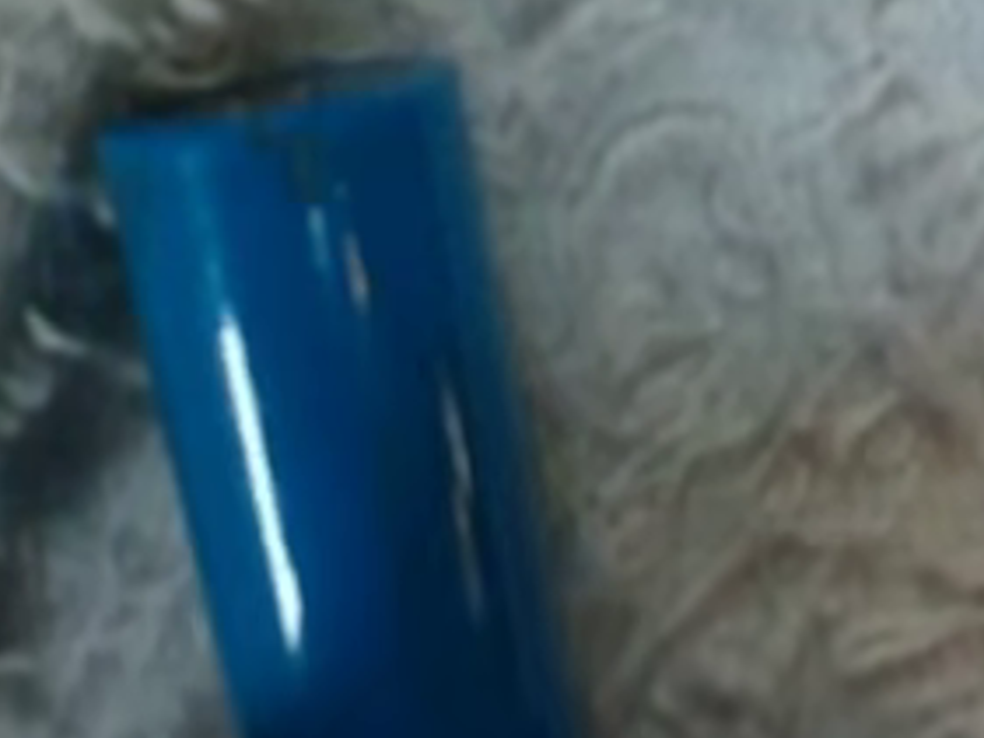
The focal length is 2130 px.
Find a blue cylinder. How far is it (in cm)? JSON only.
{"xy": [299, 215], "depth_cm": 9.9}
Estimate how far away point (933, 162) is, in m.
0.115
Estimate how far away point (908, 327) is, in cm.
11.7
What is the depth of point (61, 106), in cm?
11.1
